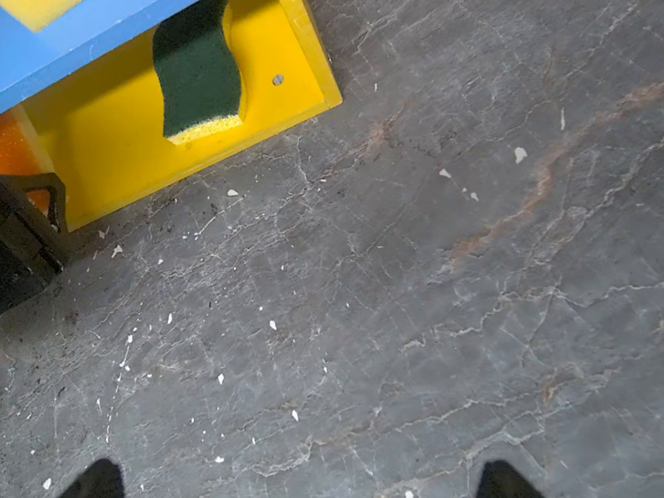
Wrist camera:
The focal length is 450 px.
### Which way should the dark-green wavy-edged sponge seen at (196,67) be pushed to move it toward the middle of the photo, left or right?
right

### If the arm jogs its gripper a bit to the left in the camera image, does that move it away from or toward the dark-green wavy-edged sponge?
toward

